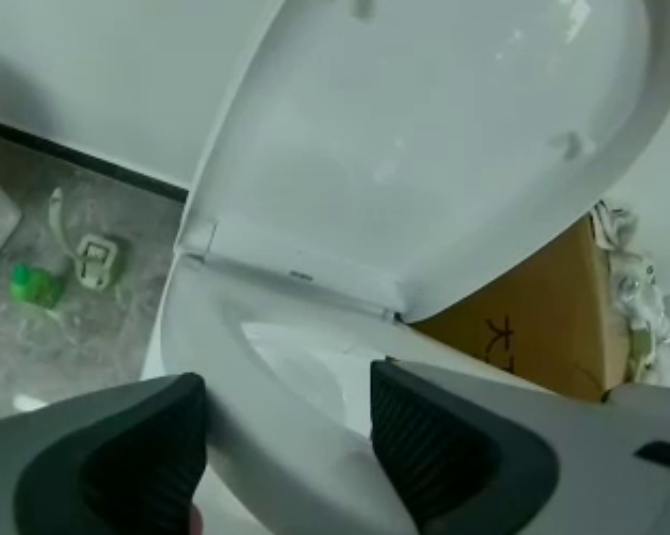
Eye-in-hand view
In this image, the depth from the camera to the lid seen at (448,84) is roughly 235 millimetres.
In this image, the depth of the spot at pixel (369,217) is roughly 387 millimetres.
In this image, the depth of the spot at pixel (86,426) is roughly 51 millimetres.
